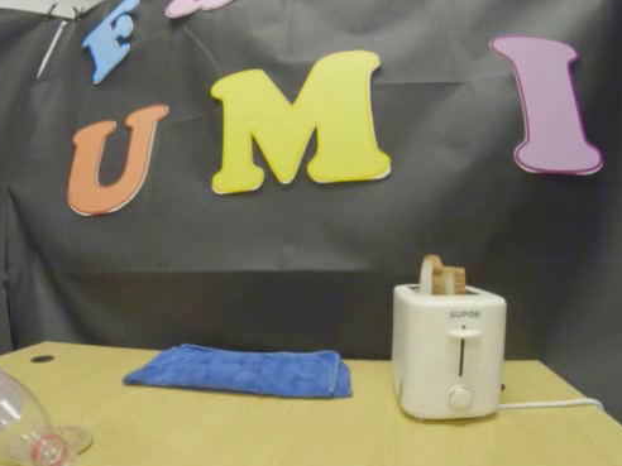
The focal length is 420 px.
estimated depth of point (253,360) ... 64 cm
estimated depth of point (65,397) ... 49 cm
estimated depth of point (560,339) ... 57 cm
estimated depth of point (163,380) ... 56 cm
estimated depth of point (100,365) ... 67 cm
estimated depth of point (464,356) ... 41 cm
